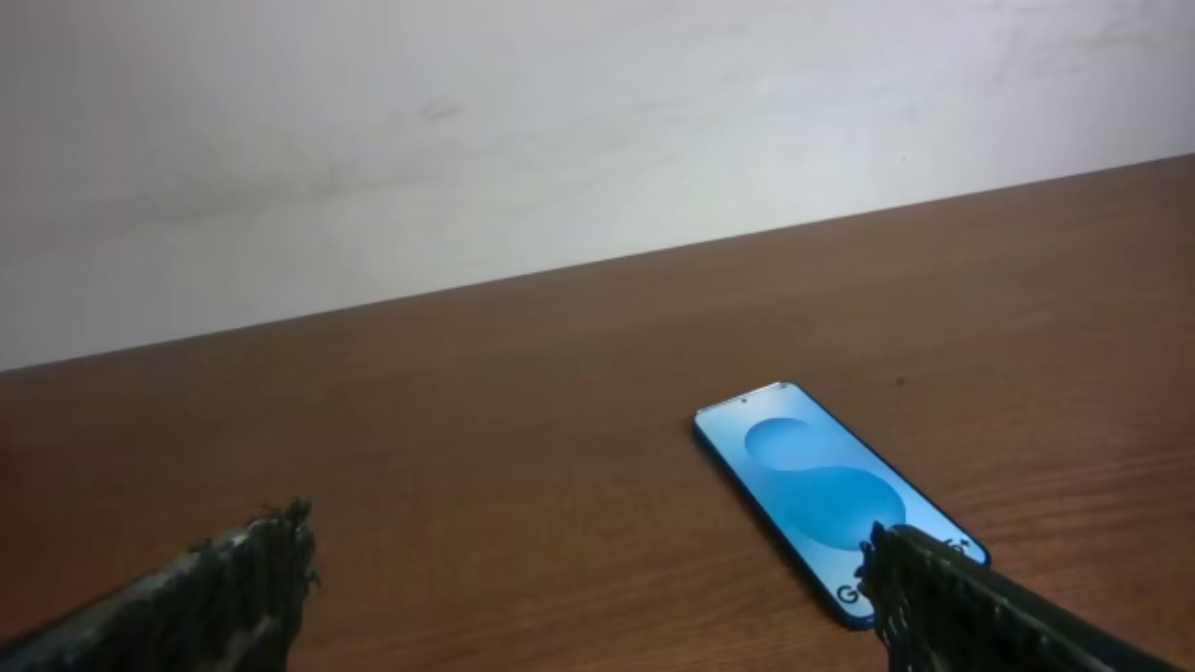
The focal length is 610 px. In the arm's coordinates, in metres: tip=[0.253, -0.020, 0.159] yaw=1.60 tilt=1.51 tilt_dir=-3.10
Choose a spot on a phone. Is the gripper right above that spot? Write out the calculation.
Phone: at (824, 488)
Spot straight below the gripper: below the picture
Offset right in the picture ≈ 0.094 m
Offset up in the picture ≈ 0.170 m
Picture right, in the arm's axes = (cos(yaw), sin(yaw)) = (cos(1.60), sin(1.60)) = (-0.029, 1.000)
Picture up, in the arm's axes = (-sin(yaw), cos(yaw)) = (-1.000, -0.029)
Move = offset right · picture right + offset up · picture up = 0.094 · (-0.029, 1.000) + 0.170 · (-1.000, -0.029) = (-0.173, 0.089) m
Target = tip + move = (0.253, -0.020) + (-0.173, 0.089) = (0.080, 0.069) m
Length of the move = √((-0.173)² + 0.089²) = 0.195 m
Lined up (within 0.02 m)? 0.195 ≥ 0.02, so no
